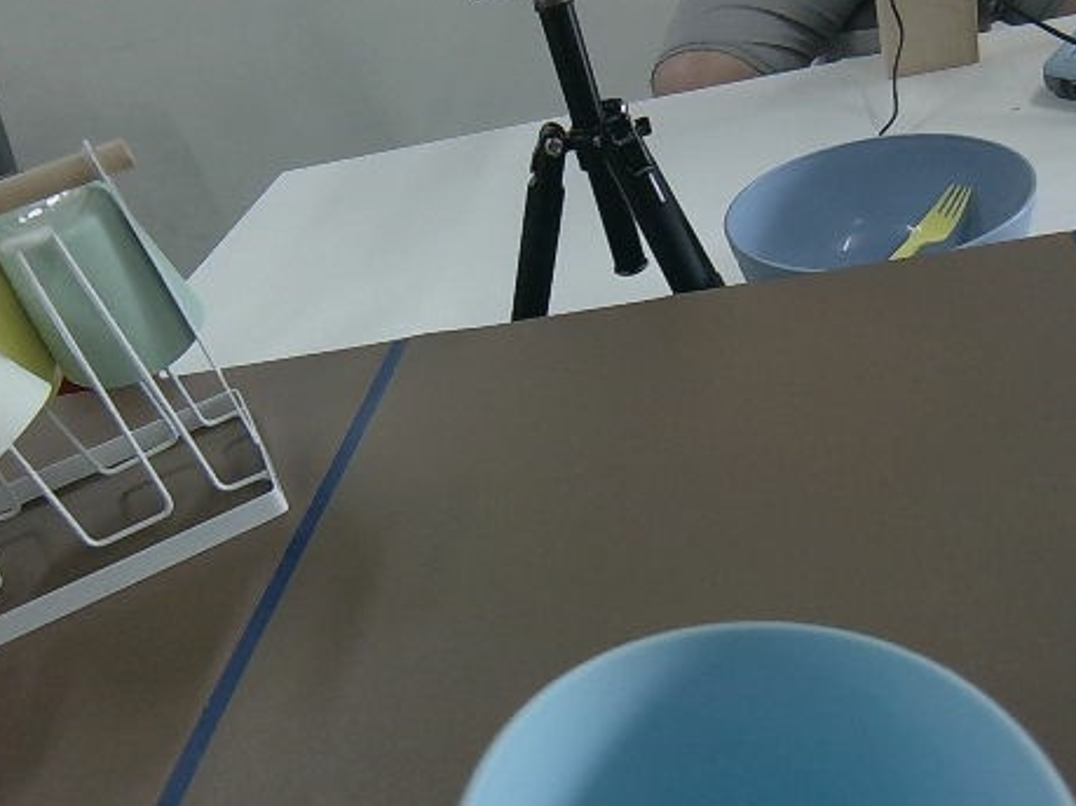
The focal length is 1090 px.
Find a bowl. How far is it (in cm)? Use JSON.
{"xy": [835, 209], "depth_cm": 76.1}
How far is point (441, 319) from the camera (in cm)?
90.2
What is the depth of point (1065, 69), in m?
0.974
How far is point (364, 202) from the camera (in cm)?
115.9
